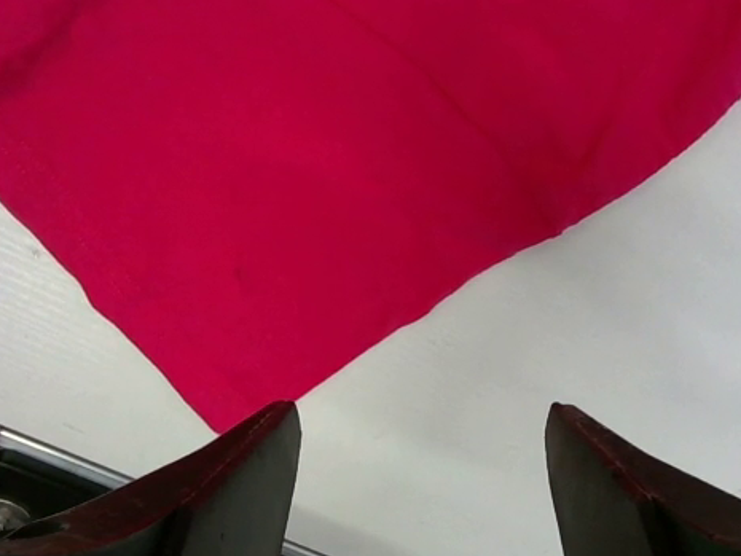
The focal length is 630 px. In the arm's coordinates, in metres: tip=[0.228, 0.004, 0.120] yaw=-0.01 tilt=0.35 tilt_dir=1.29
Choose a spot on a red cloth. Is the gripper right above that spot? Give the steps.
Red cloth: at (271, 145)
Spot straight below the gripper: (395, 231)
Offset right in the image ≈ -0.044 m
Offset up in the image ≈ 0.036 m
Image right, in the arm's axes = (cos(yaw), sin(yaw)) = (cos(-0.01), sin(-0.01)) = (1.000, -0.010)
Image up, in the arm's axes = (-sin(yaw), cos(yaw)) = (0.010, 1.000)
Move = offset right × image right + offset up × image up = -0.044 × (1.000, -0.010) + 0.036 × (0.010, 1.000) = (-0.044, 0.036) m
Target = tip + move = (0.228, 0.004) + (-0.044, 0.036) = (0.184, 0.040) m
Length of the move = √((-0.044)² + 0.036²) = 0.057 m
Lined up (within 0.02 m)? 0.057 ≥ 0.02, so no
